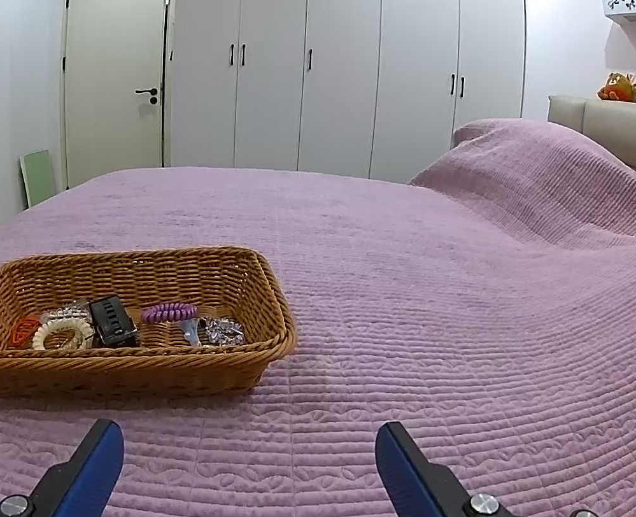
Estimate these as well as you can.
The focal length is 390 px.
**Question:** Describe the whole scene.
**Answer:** A woven basket holding a few small items sits on a bed with a pinkish-purple quilted cover. Behind the bed are tall white cupboards and a pale door, and a headboard is partly visible on the right. Two gripper fingers show at the bottom of the view.

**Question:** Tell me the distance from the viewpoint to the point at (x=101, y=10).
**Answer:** Its depth is about 2.08 m.

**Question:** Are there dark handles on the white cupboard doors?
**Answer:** Yes, there are.

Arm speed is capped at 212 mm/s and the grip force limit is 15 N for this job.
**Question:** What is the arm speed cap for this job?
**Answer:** 212 mm/s

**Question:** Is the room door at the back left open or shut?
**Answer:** The door is shut.

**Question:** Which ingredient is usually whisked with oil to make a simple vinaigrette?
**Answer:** Vinegar

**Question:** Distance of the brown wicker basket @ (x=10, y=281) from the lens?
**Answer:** Depth: 0.31 m.

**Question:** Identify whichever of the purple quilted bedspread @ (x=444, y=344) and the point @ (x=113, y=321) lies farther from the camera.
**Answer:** It would be the purple quilted bedspread.

